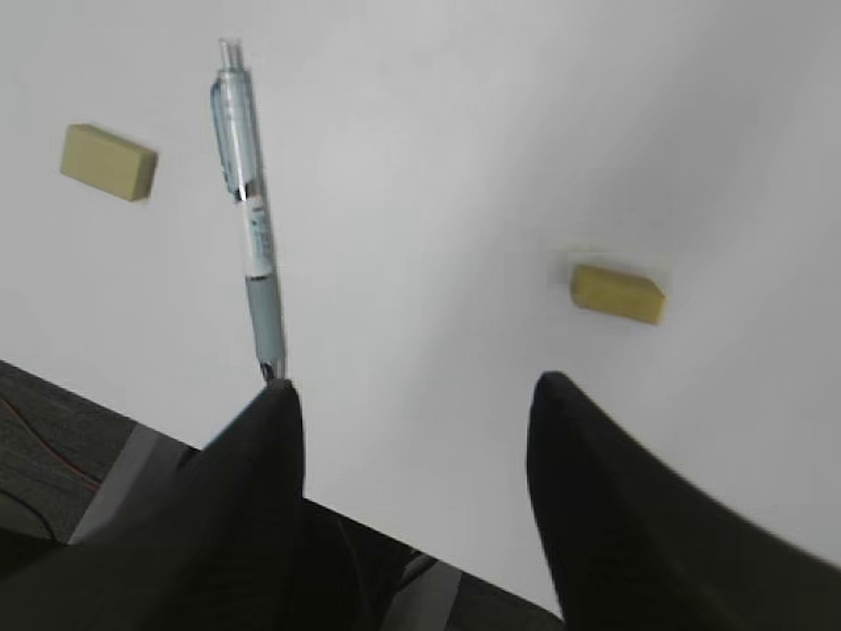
**Question:** Sweeping a vertical line from the image's left edge toward its right, would it reach the small yellowish eraser at pixel [103, 161] before the grey pen at pixel [231, 97]?
**Answer:** yes

**Question:** Looking from the camera, should the label 'the grey pen at pixel [231, 97] is on the left of the small yellowish eraser at pixel [103, 161]' be rejected?
**Answer:** yes

